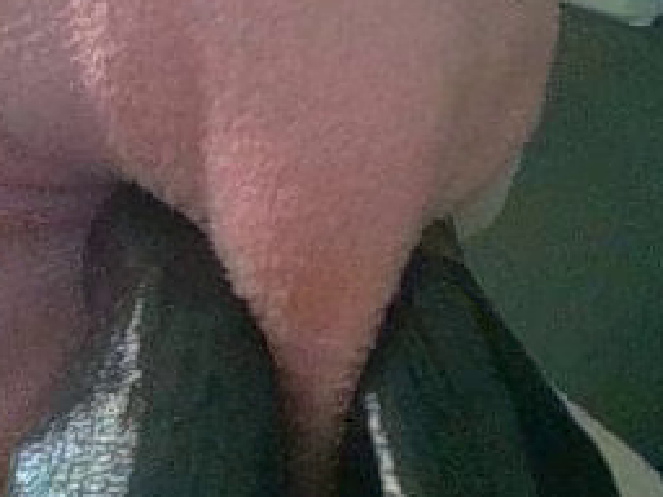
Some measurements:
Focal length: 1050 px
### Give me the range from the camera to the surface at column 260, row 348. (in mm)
From where the picture was taken, the surface at column 260, row 348 is about 66 mm away.

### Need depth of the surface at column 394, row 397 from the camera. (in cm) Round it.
Measured from the camera, the surface at column 394, row 397 is 6 cm away.

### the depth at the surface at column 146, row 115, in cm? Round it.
Looking through the camera, the surface at column 146, row 115 is about 7 cm away.

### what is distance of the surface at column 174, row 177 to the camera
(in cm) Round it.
Along the camera's viewing axis, the surface at column 174, row 177 is 7 cm out.

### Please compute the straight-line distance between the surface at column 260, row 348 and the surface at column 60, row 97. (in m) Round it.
The surface at column 260, row 348 and the surface at column 60, row 97 sit about 0.03 m from each other.

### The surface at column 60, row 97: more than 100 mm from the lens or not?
nope

